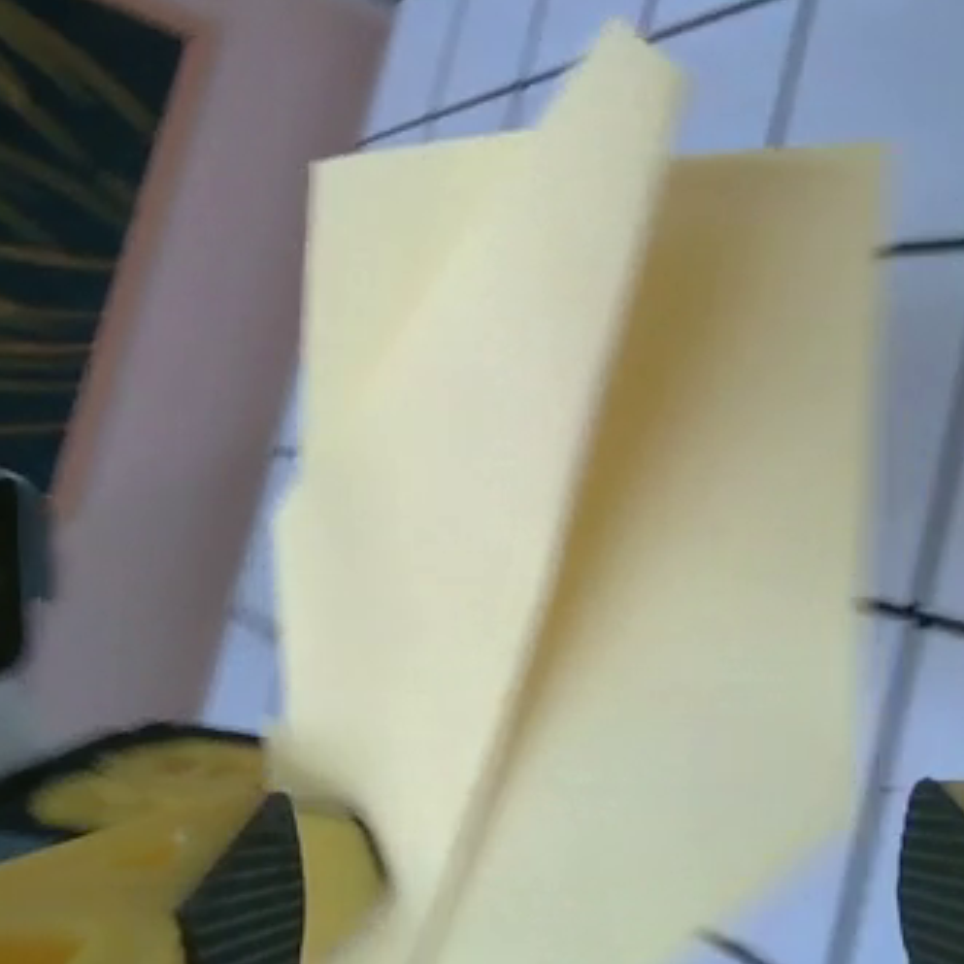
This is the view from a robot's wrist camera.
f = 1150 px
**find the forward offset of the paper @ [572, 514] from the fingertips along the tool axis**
Roughly 2.8 in.

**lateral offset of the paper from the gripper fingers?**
Approximately 0.1 in to the left.

